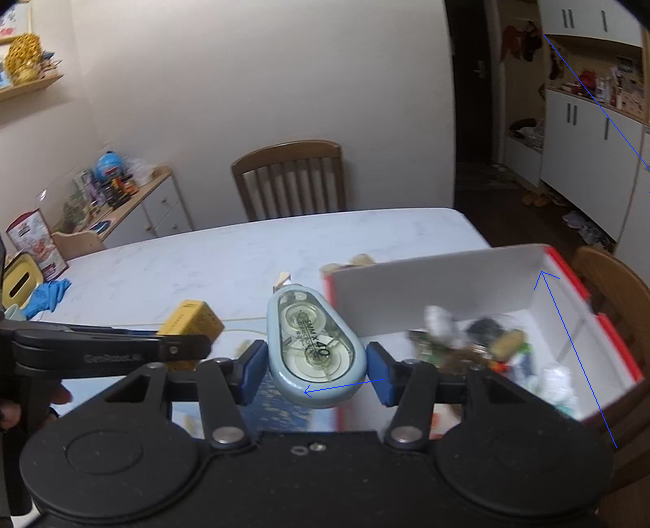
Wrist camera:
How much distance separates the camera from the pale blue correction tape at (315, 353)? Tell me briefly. Approximately 0.134m.
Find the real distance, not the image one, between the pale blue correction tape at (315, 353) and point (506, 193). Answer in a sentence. That's roughly 2.745m.
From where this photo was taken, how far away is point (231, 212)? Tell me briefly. Looks like 1.392m.
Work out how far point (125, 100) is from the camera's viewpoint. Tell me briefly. Looks like 0.994m.
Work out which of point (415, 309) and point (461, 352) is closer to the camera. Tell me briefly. Going with point (461, 352).
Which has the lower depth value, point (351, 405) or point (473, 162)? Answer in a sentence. Pretty sure it's point (351, 405).
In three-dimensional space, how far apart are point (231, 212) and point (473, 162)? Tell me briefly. Roughly 2.513m in a straight line.
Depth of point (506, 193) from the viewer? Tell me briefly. Roughly 2.203m from the viewpoint.
